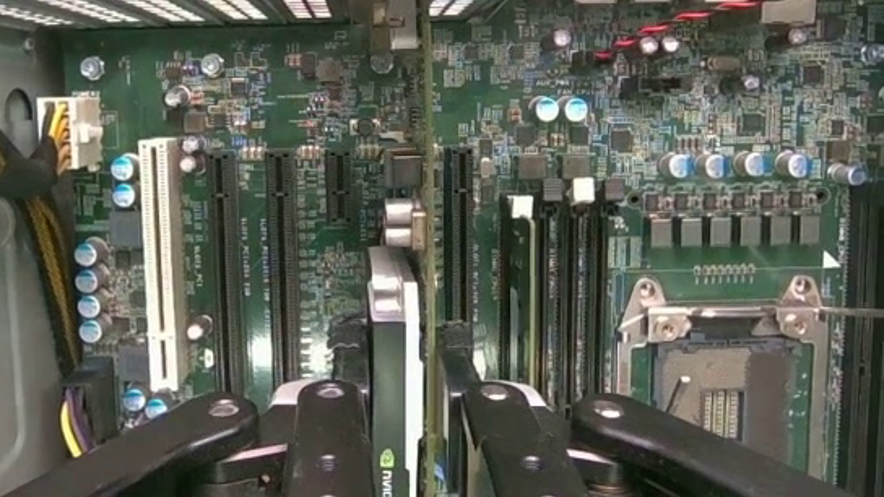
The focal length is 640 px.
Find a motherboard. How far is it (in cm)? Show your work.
Pixel: (636, 210)
Edge pixels: (75, 172), (849, 230)
Size in pixels = sqrt((849 - 75)**2 + (230 - 172)**2) = 776 px
Actual size ~ 27.5 cm
Depth = focal length * actual size / size in pixels = 640 * 27.5 / 776 = 22.7 cm
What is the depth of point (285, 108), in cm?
22.3
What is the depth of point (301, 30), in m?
0.221
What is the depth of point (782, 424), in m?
0.230
